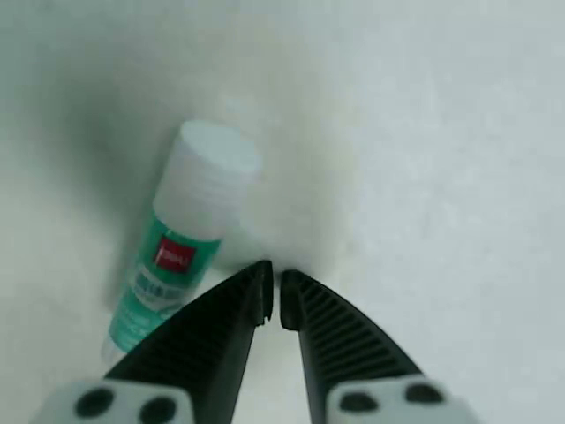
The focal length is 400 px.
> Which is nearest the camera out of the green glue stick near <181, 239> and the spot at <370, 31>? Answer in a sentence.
The nearer to the camera, of the green glue stick near <181, 239> and the spot at <370, 31>, is the spot at <370, 31>.
